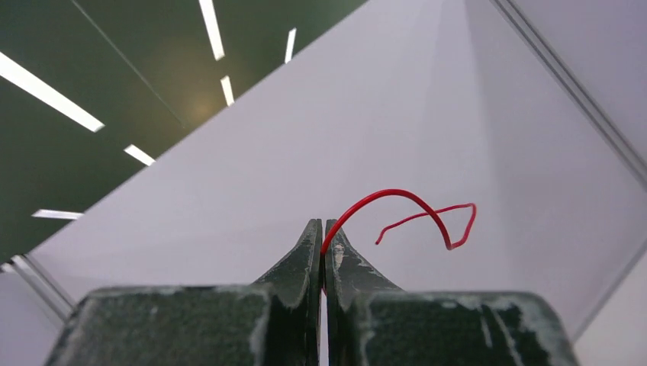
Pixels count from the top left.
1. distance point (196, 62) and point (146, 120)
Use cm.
65.1 centimetres.
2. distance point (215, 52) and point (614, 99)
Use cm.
278.4 centimetres.
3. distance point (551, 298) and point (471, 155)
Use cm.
39.2 centimetres.
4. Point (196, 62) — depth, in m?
2.773 metres.
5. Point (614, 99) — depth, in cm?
81.6 centimetres.
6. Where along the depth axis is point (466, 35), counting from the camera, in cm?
84.7 centimetres.
